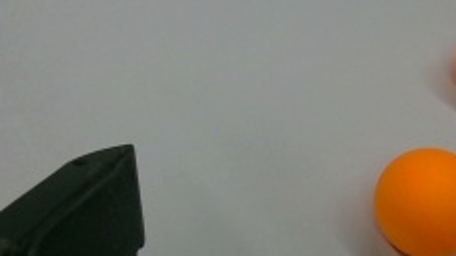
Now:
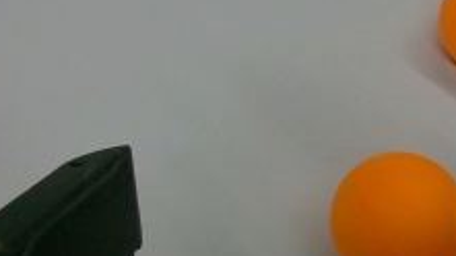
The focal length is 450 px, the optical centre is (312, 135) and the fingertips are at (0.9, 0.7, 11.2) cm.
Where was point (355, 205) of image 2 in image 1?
[398, 185]
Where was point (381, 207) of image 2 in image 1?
[419, 186]
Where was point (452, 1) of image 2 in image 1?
out of view
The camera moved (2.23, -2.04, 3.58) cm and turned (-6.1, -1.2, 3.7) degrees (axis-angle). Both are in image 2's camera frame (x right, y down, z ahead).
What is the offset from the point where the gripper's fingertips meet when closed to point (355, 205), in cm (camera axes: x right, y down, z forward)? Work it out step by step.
Match in image 1: (398, 185)
Lens distortion: small
Without the rotation = (398, 185) rotated by (6.1, 1.2, -3.7) degrees = (409, 131)
Parallax in y = 131 - 205 = -74 px
Pixels from centre = 131 - 135 = -4 px
Depth = (focal length * move down - pixels from centre * move ahead) / parallax = (450 * (-2.04) - (-4) * 3.58) / (-74) = (-918 - (-14.32)) / (-74) = -903.68 / (-74) = 12.2 cm
Right of the camera = (x - centre x) * depth / focal length = (355 - 312) * 12.2 / 450 = 1.2 cm
Down from the camera = (y - centre y) * depth / focal length = (205 - 135) * 12.2 / 450 = 1.9 cm
Offset = (right, down, depth) - fingertips = (1.2, 1.9, 12.2) - (0.9, 0.7, 11.2) = (0.3, 1.2, 1.0) cm
If I closed now, would that point be between the fingertips? maybe
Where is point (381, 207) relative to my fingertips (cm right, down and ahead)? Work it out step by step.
Match in image 1: (419, 186)
Lens distortion: small
Without the rotation = (419, 186) rotated by (6.1, 1.2, -3.7) degrees = (430, 131)
Parallax in y = 131 - 207 = -76 px
Pixels from centre = 131 - 135 = -4 px
Depth = (focal length * move down - pixels from centre * move ahead) / parallax = (450 * (-2.04) - (-4) * 3.58) / (-76) = (-918 - (-14.32)) / (-76) = -903.68 / (-76) = 11.9 cm
Right of the camera = (x - centre x) * depth / focal length = (381 - 312) * 11.9 / 450 = 1.8 cm
Down from the camera = (y - centre y) * depth / focal length = (207 - 135) * 11.9 / 450 = 1.9 cm
Offset = (right, down, depth) - fingertips = (1.8, 1.9, 11.9) - (0.9, 0.7, 11.2) = (0.9, 1.2, 0.7) cm
If I closed now, would that point be between the fingertips? maybe
